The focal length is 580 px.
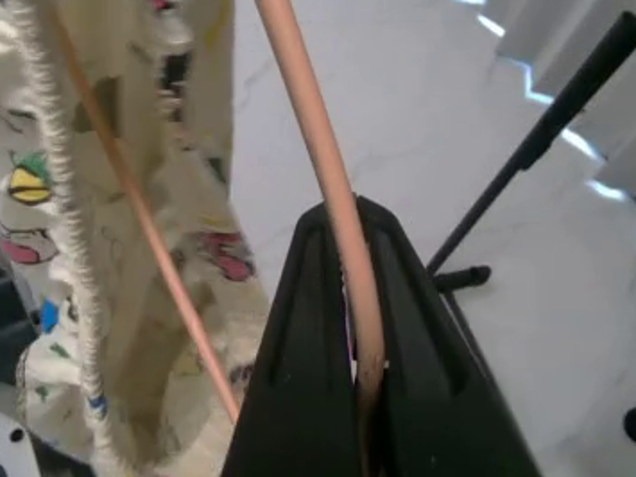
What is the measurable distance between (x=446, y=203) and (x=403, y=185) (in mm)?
119

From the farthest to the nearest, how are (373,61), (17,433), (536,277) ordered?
(373,61) > (536,277) > (17,433)

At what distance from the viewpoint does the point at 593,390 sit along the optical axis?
4.334 feet

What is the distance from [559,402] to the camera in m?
1.290

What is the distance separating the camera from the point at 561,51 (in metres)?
1.558

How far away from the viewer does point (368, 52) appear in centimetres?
174.7

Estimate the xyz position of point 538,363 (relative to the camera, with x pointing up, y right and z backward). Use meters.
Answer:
(-0.279, 0.491, -1.328)

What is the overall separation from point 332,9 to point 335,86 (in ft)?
1.104

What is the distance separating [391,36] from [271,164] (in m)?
0.657

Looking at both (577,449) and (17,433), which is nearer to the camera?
(17,433)

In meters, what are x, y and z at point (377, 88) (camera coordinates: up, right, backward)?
(0.429, 0.166, -1.676)

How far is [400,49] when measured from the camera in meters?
1.781

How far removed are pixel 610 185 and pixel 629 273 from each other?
0.227 meters

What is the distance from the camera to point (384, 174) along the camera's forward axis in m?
1.515

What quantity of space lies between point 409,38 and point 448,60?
0.140 m

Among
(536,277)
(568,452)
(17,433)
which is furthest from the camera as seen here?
(536,277)

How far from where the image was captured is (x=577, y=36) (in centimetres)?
149.9

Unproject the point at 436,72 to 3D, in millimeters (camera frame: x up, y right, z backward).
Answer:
(496, 349, -1752)

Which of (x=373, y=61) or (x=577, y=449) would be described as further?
(x=373, y=61)

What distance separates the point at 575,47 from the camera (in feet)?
4.965

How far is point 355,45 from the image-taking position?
1.751 metres

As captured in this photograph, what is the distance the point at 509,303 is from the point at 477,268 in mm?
117

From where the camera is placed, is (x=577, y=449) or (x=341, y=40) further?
(x=341, y=40)
